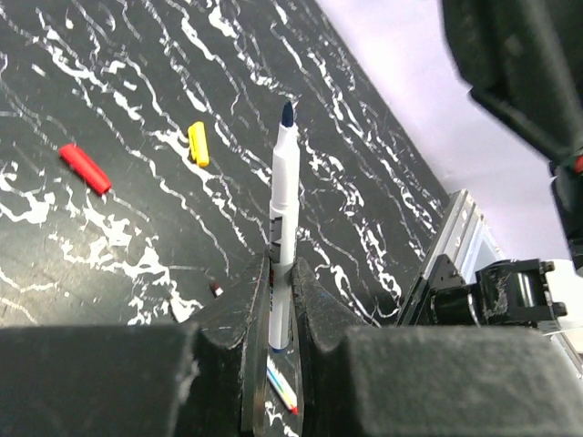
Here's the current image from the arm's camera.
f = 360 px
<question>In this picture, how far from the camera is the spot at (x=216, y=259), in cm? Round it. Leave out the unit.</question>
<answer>32</answer>
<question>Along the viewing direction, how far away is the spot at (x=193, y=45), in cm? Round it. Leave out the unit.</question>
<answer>38</answer>
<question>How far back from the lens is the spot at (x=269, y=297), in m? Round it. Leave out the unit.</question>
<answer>0.14</answer>
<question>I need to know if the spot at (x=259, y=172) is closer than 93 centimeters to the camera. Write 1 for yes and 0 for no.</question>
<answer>1</answer>
